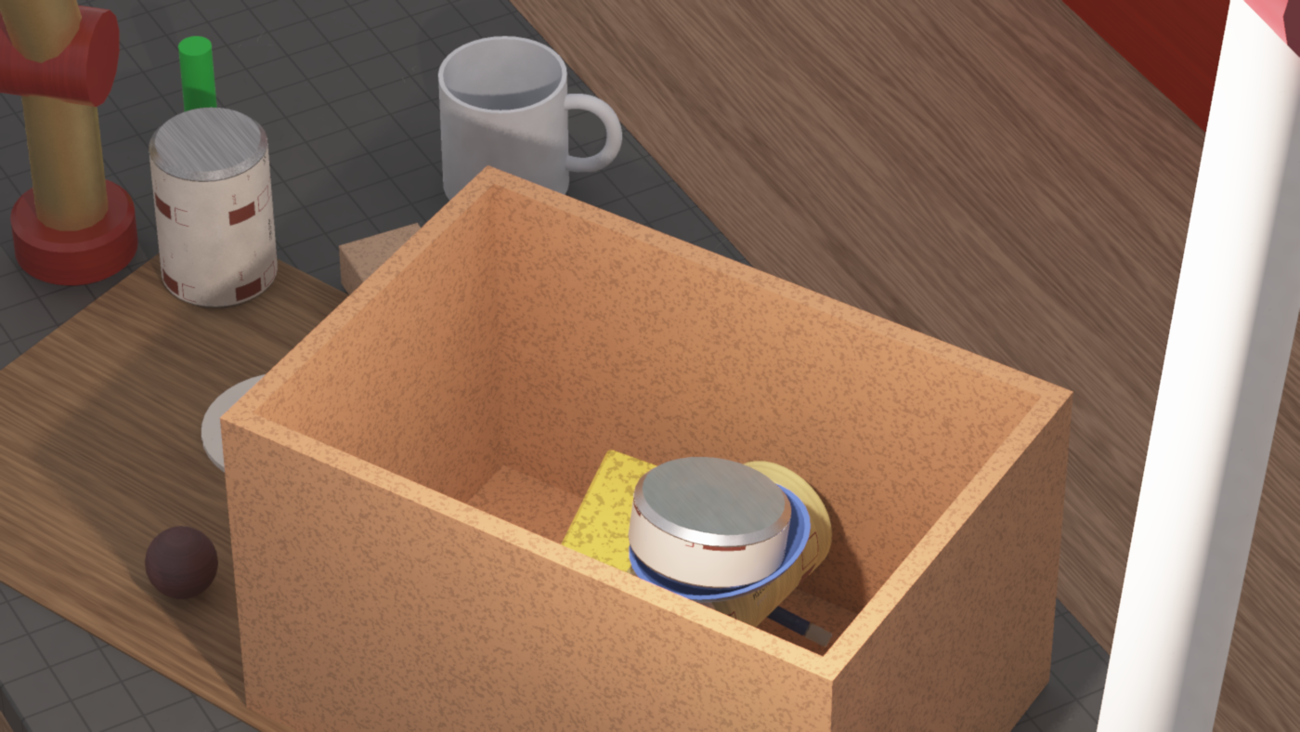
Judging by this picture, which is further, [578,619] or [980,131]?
[980,131]

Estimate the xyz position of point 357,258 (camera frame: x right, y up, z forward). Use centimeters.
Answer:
(-18.5, 6.8, 264.8)

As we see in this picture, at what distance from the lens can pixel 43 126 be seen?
2.617 m

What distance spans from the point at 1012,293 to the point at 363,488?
1609 millimetres

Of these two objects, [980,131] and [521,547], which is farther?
[980,131]

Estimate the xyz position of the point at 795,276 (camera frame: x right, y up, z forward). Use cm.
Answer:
(13.1, 8.1, 376.4)

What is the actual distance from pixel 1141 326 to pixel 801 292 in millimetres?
1426

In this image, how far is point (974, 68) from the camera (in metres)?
4.002

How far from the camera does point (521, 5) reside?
160.73 inches

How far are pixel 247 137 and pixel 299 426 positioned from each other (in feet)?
1.198

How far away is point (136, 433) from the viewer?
8.435 ft

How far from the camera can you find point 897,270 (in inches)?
148.41

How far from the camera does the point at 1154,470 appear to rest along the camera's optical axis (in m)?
1.910

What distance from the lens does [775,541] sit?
2225mm

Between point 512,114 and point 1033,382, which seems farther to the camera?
point 512,114

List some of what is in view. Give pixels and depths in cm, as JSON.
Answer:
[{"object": "ball", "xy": [181, 562], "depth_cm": 243.0}]

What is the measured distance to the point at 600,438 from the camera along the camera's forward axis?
2.480 meters
